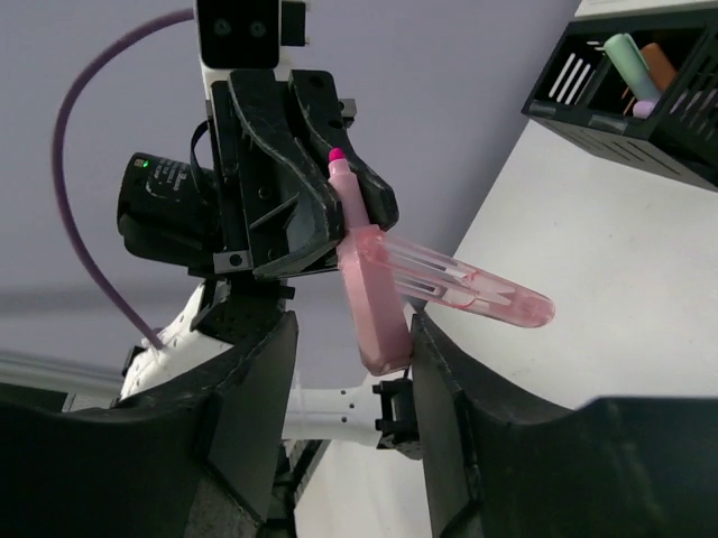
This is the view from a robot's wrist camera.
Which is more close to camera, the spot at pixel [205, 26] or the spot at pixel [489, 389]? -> spot at pixel [489, 389]
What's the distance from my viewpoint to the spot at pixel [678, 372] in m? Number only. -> 0.397
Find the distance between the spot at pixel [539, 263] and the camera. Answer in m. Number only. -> 0.593
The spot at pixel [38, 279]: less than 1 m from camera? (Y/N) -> Y.
